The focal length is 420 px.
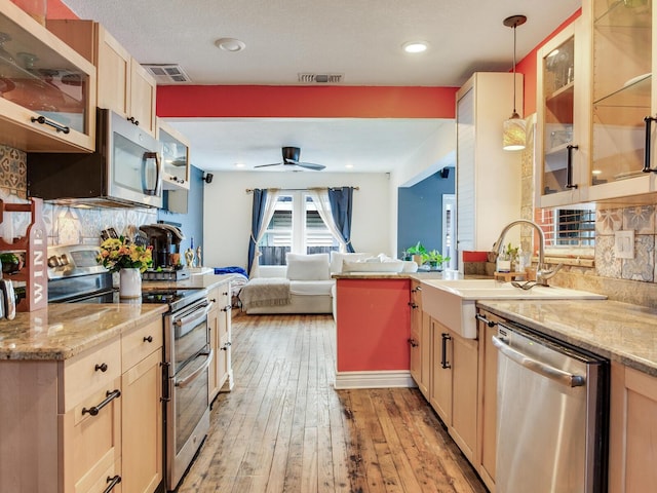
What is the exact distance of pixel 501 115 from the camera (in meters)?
3.05

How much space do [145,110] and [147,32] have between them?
519mm

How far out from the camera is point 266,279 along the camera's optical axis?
6.76m

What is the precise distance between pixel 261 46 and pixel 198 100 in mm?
957

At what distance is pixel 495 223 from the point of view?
10.0 feet

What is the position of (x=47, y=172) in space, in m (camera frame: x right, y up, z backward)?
(-1.31, 0.35, -1.94)

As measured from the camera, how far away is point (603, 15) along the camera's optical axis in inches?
67.1

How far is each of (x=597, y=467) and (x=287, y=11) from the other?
2.48 m

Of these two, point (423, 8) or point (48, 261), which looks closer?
point (48, 261)

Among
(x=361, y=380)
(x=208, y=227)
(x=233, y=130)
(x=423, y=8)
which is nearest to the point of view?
(x=423, y=8)

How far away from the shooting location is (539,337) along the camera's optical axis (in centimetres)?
140

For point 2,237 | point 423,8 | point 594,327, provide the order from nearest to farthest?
point 594,327 → point 2,237 → point 423,8

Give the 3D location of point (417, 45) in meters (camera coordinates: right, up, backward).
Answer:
(0.59, 1.32, -2.75)

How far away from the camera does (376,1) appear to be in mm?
2248

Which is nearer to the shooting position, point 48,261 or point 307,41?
point 48,261

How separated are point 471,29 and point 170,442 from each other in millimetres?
2796

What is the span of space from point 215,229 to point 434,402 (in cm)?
629

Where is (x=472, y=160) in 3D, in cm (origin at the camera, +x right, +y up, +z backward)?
(108, 64, -312)

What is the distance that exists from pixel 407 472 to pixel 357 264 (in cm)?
210

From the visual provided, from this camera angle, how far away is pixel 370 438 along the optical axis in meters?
2.46

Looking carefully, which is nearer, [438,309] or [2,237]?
[2,237]

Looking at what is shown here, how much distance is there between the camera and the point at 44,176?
6.36 feet

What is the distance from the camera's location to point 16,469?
1143mm
